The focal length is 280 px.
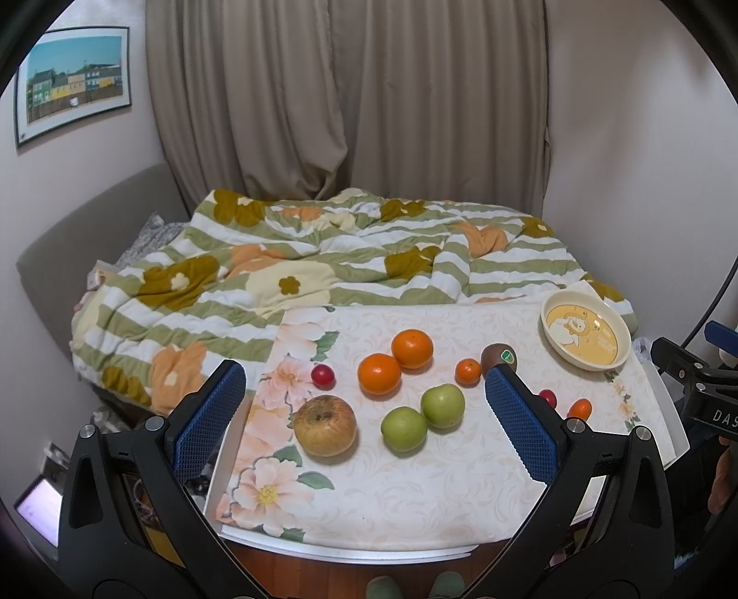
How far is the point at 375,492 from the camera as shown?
25.1 cm

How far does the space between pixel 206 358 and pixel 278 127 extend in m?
1.121

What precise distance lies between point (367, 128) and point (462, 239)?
76.8cm

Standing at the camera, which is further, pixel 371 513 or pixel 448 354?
pixel 448 354

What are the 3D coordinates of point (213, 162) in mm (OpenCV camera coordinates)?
(-856, -664, 1313)

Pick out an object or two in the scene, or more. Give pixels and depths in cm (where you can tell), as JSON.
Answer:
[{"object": "small tangerine", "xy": [468, 371], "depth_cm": 35.1}, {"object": "lit screen", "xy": [39, 507]}, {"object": "striped floral duvet", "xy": [323, 258], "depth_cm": 97.5}, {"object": "floral tablecloth", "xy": [415, 498], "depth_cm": 24.2}, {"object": "brownish apple", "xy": [325, 425], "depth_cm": 26.9}]

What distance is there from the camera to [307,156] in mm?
1268

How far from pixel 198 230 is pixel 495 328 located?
110.5 cm

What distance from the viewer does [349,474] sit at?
0.270m

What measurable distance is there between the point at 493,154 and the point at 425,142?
0.391 m

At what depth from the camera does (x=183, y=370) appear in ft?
1.989

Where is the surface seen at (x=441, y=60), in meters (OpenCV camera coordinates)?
(0.363, -1.090, 1.052)

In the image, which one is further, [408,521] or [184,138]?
[184,138]

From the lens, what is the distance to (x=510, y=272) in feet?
2.932

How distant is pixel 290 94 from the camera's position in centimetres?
109.2

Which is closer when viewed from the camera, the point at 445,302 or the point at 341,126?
the point at 445,302

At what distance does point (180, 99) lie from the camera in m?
1.042

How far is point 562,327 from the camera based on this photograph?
423mm
